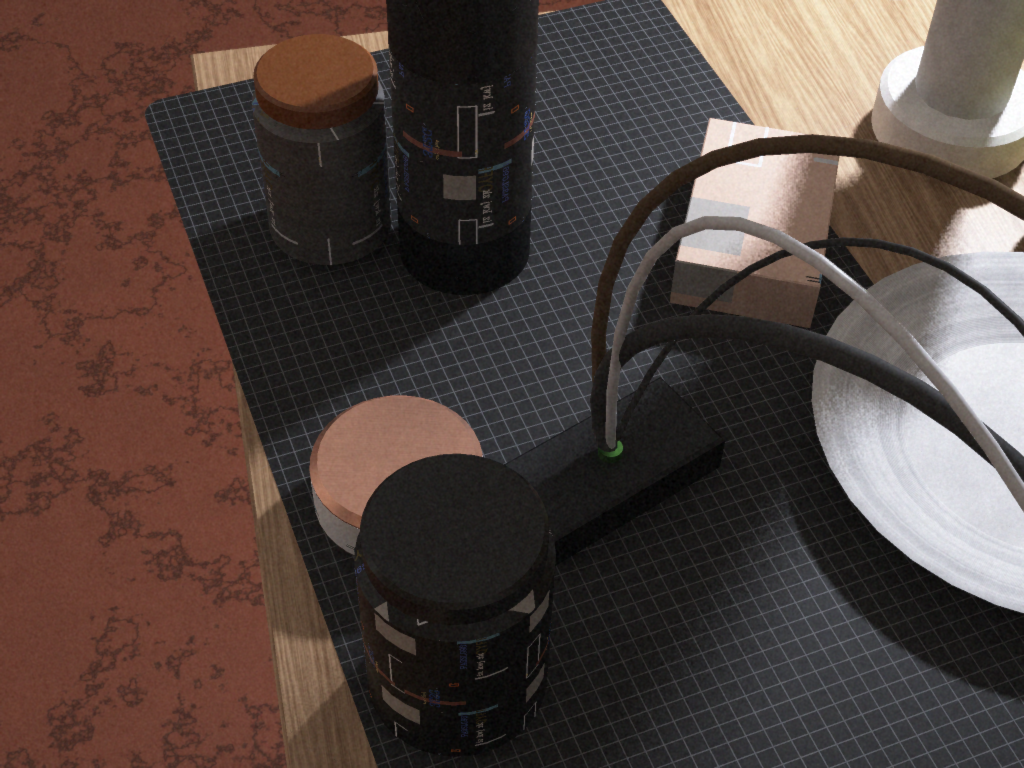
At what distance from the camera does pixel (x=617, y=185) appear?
922 mm

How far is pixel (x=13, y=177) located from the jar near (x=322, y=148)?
1430 mm

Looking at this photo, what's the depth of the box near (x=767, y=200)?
866 mm

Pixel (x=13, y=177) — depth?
2093 mm

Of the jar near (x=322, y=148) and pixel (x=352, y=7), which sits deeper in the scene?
pixel (x=352, y=7)

